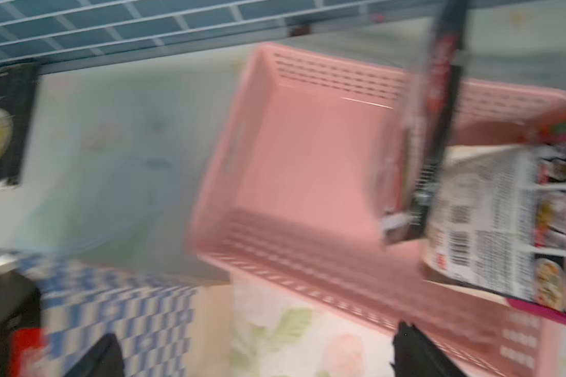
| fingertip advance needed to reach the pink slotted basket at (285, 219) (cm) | 29.8 |
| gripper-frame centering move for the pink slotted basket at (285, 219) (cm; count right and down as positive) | (4.2, 19.0) |
